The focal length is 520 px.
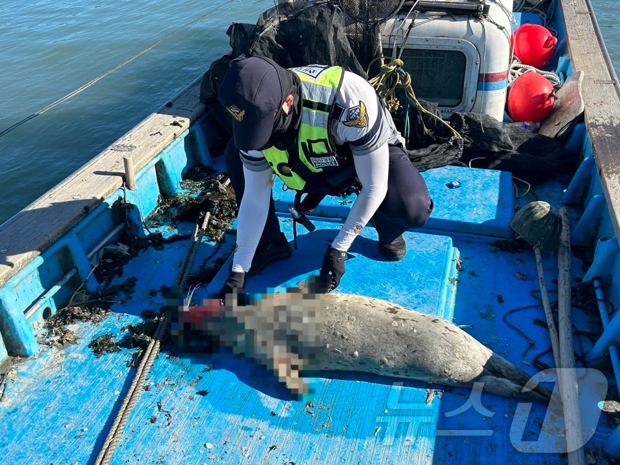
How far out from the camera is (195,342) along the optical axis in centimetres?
315

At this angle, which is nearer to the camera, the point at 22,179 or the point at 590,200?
the point at 590,200

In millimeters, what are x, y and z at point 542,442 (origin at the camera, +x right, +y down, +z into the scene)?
(1157, 1044, 2596)

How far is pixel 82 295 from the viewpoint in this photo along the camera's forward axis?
358 centimetres

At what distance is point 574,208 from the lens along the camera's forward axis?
4.27m

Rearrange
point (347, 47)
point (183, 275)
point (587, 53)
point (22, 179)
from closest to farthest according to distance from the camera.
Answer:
point (183, 275), point (347, 47), point (587, 53), point (22, 179)

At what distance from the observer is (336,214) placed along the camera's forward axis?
13.5 ft

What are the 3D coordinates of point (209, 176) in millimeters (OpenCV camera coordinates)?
(-947, -530, 4918)

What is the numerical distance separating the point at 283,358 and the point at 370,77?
2.75 metres

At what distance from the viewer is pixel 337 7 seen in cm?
444

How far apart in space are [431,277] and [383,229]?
451 mm

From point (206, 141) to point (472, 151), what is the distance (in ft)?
8.31

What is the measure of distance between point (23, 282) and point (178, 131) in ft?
6.58

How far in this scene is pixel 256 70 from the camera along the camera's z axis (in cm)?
250

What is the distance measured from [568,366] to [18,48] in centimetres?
1151

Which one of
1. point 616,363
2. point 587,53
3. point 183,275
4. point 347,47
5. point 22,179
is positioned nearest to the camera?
point 616,363

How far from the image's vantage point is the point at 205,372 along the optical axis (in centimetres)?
304

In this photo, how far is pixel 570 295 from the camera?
3314 millimetres

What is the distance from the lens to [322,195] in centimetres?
367

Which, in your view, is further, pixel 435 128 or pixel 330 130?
pixel 435 128

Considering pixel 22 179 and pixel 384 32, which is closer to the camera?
pixel 384 32

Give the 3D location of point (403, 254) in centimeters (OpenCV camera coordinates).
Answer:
(65, 15, 362)

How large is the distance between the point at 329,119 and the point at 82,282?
6.78 feet
